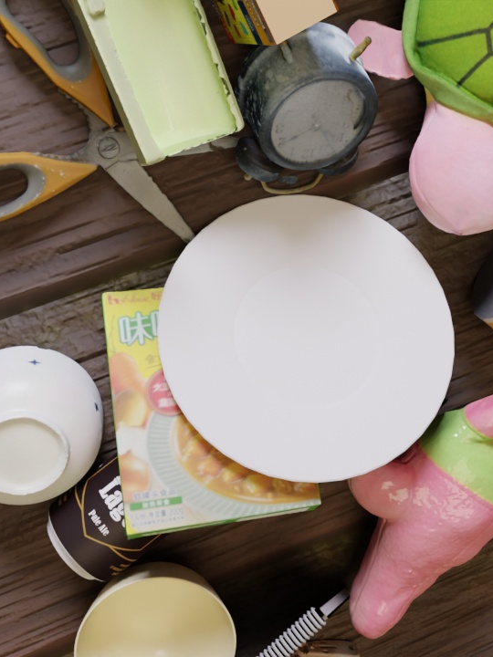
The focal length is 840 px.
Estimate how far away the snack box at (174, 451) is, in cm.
58.3
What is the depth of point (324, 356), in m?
0.58
